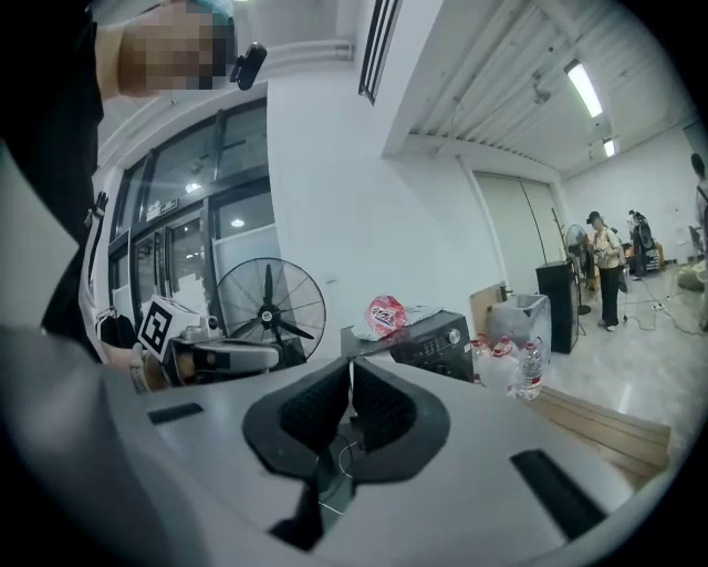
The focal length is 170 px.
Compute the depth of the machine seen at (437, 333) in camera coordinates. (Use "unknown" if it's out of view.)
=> Approx. 0.69 metres.
